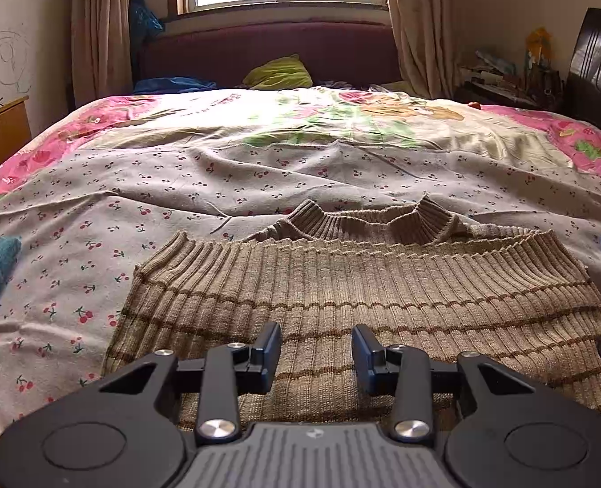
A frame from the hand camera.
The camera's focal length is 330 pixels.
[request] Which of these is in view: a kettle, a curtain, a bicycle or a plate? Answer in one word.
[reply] Curtain
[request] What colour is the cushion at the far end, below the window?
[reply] Yellow-green
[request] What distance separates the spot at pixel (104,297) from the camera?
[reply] 23.0 centimeters
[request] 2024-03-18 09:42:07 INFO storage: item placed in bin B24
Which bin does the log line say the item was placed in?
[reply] The item was placed in bin B24.
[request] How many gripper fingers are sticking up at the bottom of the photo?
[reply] Two fingers
